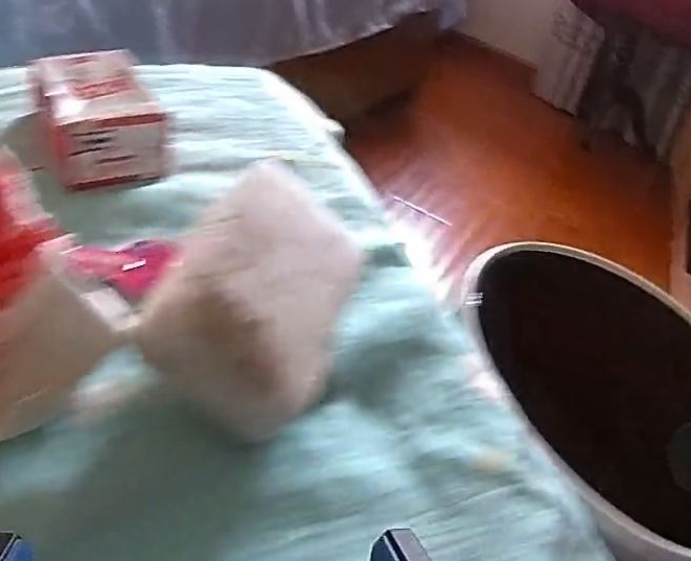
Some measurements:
What distance separates point (635,102) from the camera? [cm] Answer: 218.1 cm
Where along the depth axis is point (452,181), counting from the camera? [cm] Answer: 150.7 cm
distance from camera to point (248,205)? [cm] Answer: 18.7 cm
Need depth of point (153,86) from the camera. [cm] Answer: 35.2 cm
What's the depth of point (65,124) in this frame? [cm] Answer: 23.8 cm
